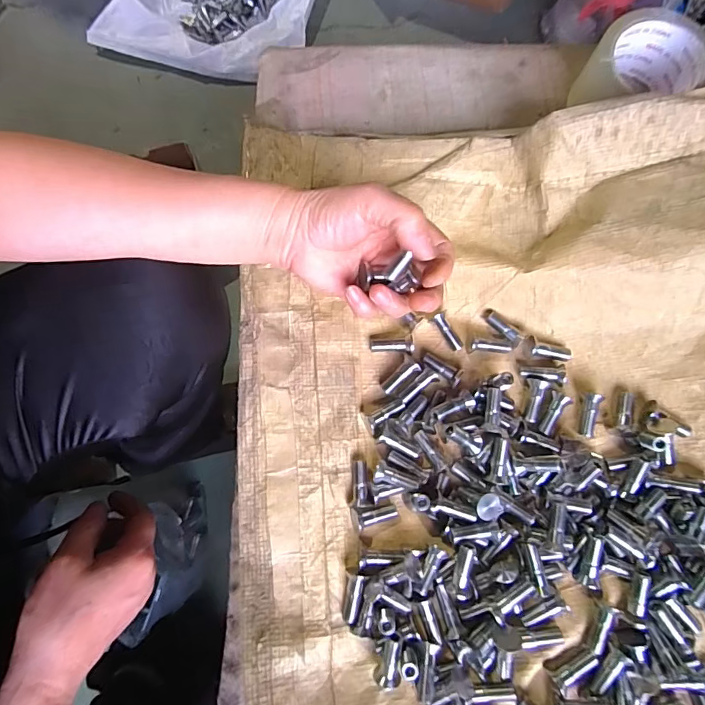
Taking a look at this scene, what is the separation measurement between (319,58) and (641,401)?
44.1 centimetres

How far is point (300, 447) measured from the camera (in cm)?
35.5

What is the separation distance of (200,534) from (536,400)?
48.5 cm

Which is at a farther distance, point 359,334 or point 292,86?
point 292,86

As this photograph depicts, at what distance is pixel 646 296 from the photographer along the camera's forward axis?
14.26 inches

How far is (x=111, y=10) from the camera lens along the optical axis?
0.817 metres

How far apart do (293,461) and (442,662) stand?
180 millimetres

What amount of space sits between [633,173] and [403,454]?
0.301 m

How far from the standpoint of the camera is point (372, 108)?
1.466 ft

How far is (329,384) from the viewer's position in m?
0.367

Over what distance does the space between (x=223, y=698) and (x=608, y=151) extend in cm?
53.1

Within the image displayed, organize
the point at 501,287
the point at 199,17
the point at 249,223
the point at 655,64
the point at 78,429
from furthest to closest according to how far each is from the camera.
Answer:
the point at 199,17
the point at 655,64
the point at 501,287
the point at 78,429
the point at 249,223

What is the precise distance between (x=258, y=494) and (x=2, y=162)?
0.865 ft

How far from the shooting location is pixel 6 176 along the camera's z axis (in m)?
0.250

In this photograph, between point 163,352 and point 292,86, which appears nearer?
point 163,352

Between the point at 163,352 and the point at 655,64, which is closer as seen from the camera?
the point at 163,352

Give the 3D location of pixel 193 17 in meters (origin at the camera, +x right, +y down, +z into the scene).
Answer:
(-0.291, -0.613, 0.836)

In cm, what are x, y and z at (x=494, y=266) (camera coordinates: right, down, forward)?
(11.5, -6.9, 36.9)

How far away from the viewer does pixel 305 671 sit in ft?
1.037

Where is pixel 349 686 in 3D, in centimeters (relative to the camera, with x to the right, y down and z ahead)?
(-0.2, 23.6, 32.2)

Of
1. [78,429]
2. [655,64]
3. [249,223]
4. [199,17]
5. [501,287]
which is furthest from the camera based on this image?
[199,17]

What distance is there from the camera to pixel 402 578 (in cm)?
33.0

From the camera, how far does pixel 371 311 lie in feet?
1.007
